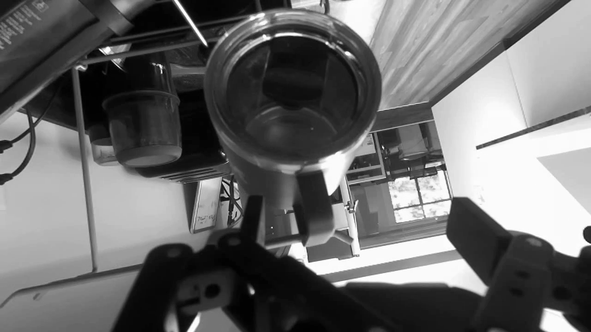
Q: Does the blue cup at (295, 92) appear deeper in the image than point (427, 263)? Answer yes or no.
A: No.
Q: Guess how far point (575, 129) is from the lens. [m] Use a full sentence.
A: In this image, the depth of point (575, 129) is roughly 2.9 meters.
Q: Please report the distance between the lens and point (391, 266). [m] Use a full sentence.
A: Point (391, 266) is at a depth of 5.7 meters.
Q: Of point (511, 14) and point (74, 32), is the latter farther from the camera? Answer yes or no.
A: No.
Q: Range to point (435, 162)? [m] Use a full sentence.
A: The distance between the lens and point (435, 162) is 5.8 meters.
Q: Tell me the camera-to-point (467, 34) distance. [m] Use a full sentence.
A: Point (467, 34) lies at roughly 3.4 meters from the camera.
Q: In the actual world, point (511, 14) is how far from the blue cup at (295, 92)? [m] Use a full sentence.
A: Point (511, 14) and the blue cup at (295, 92) are 3.7 meters apart.
